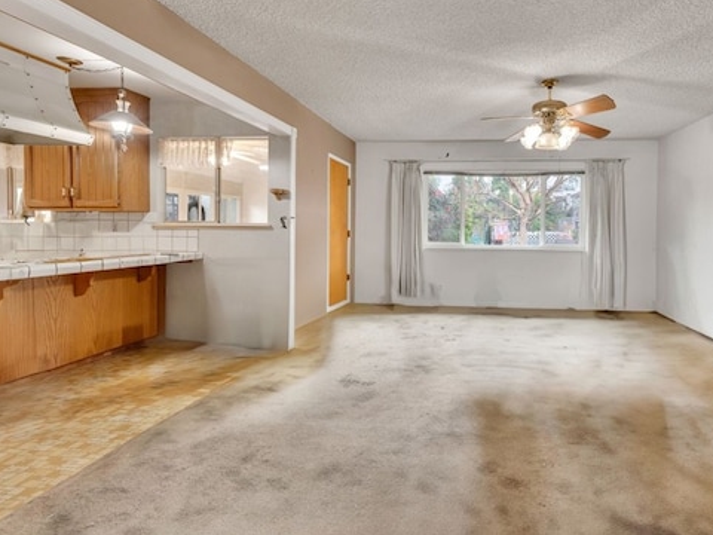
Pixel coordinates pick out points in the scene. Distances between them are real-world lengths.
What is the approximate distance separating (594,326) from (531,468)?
3884mm

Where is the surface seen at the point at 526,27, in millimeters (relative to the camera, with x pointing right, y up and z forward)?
(1084, 1525, 3014)

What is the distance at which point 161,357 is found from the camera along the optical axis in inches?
175

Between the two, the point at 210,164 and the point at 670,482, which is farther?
the point at 210,164

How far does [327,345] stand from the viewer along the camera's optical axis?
478 cm

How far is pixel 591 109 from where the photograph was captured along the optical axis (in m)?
3.69

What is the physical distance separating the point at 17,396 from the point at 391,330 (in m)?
3.28

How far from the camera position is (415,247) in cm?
712

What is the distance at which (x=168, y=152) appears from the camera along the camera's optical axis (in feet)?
16.4

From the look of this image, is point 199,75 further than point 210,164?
No

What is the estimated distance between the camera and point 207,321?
4.92 metres

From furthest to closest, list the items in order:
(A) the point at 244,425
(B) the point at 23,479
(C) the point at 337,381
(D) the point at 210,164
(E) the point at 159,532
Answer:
(D) the point at 210,164 → (C) the point at 337,381 → (A) the point at 244,425 → (B) the point at 23,479 → (E) the point at 159,532

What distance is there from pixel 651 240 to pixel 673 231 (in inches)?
23.6

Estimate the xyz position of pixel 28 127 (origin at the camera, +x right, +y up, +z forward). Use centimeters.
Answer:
(-211, 91, 339)

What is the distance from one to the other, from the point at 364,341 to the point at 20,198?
3.59 meters

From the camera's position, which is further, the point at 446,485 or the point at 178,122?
the point at 178,122

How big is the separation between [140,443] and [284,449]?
0.75 meters

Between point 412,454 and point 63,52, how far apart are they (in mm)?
3812

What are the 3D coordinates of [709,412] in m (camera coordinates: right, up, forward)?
(2.17, -0.89, 2.84)

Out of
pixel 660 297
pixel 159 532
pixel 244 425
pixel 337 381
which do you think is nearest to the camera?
pixel 159 532

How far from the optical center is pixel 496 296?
7.03 metres

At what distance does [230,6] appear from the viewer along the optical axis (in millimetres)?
2953

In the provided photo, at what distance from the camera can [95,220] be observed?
5.15 m
